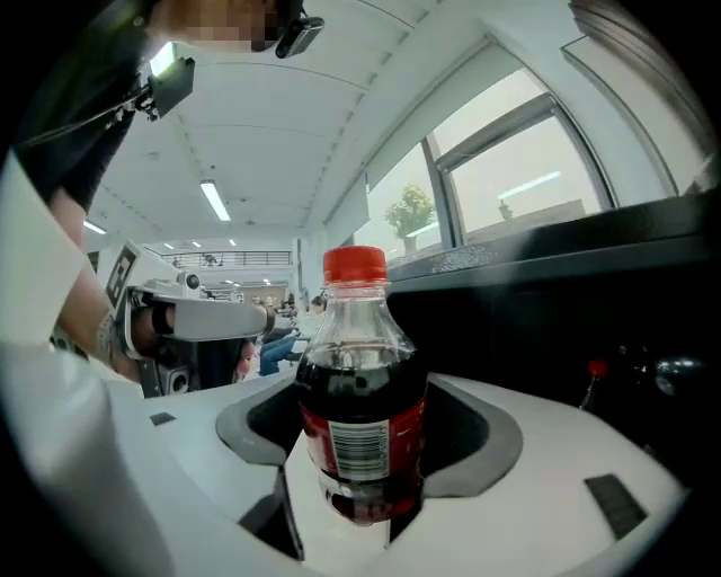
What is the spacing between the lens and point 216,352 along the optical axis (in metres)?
0.112

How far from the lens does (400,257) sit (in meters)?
1.534

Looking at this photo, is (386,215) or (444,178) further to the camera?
(386,215)

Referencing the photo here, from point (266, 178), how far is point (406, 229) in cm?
233.6

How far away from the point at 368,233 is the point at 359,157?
93.3 centimetres

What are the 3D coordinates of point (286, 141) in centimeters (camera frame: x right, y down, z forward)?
(-89.6, -180.1, 158.9)

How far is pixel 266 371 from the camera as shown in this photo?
62.36 inches

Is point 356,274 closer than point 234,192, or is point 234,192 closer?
point 356,274

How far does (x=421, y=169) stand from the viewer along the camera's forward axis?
3.821ft

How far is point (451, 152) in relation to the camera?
2.908 ft

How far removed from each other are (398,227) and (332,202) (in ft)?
5.402

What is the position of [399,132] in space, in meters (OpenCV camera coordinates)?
(0.358, -1.441, 1.215)

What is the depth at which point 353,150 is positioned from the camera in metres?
1.616

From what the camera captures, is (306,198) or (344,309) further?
(306,198)

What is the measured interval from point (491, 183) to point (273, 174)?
2732mm

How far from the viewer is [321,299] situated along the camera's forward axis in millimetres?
2150

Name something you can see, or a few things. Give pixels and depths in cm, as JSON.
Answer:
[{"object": "smooth cap", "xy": [355, 264], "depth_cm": 8.8}, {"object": "soda bottle", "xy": [361, 394], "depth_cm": 7.1}]

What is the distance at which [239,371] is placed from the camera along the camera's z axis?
0.427 ft
